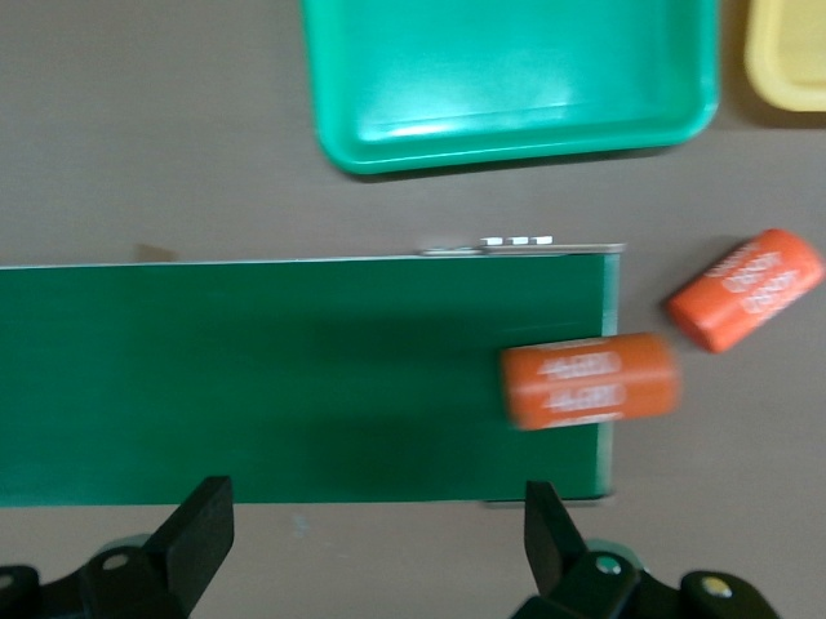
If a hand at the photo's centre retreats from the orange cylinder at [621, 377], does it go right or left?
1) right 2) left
2
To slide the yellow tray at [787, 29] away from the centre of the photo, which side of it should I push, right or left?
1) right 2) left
2
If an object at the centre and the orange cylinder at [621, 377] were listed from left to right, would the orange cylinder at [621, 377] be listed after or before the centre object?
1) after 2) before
1
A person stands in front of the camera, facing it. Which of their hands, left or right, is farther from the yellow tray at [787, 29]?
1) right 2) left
1
